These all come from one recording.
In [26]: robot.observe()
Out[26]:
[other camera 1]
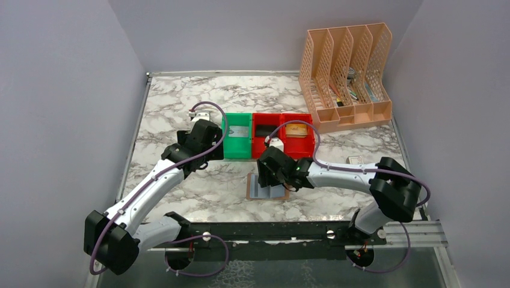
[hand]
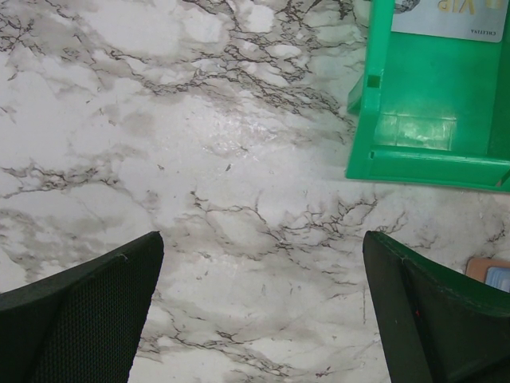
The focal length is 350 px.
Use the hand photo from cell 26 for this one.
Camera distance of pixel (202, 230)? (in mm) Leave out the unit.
287
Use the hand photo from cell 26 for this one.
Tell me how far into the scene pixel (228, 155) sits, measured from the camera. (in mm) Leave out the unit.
279
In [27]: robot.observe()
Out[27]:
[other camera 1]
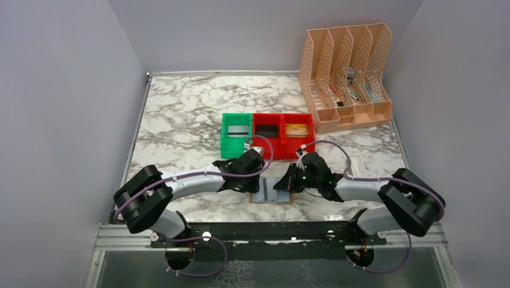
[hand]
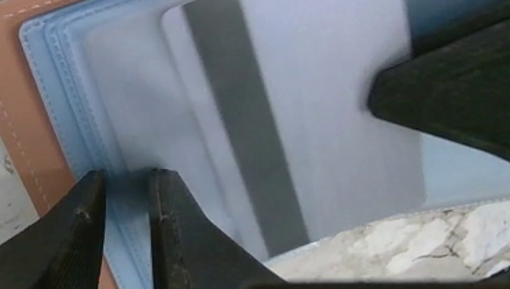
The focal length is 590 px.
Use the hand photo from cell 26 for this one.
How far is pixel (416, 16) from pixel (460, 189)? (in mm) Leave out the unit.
134
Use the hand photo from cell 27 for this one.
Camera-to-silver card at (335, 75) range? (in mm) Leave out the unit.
151
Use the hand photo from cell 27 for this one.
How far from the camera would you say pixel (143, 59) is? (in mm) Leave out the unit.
135
